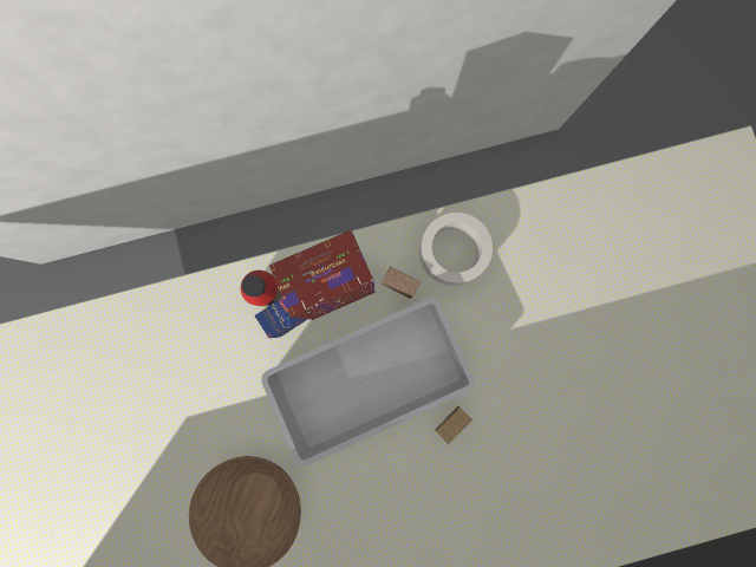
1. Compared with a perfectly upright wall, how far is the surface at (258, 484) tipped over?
90 degrees
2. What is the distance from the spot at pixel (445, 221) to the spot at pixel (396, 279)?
12 centimetres
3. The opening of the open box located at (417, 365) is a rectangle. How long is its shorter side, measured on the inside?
13 centimetres
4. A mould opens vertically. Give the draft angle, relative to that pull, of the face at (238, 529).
45 degrees
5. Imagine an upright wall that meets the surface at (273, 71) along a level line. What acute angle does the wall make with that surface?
0 degrees
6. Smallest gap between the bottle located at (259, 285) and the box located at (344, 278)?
2 centimetres
